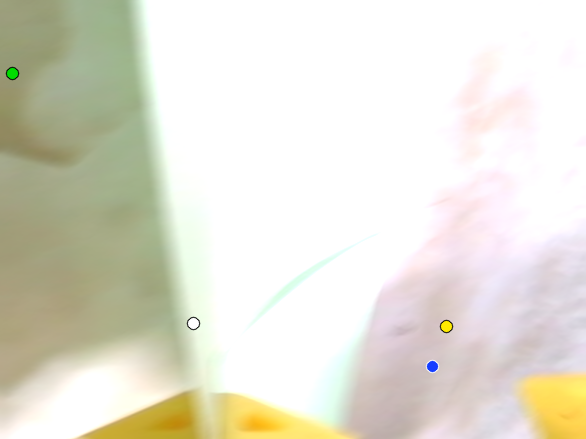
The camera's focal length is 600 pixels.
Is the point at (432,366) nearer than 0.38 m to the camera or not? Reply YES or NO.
YES
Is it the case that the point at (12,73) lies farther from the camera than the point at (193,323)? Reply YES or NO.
NO
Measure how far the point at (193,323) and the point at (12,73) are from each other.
0.061 m
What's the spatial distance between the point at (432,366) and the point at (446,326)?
0.016 m
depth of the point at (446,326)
0.229 m
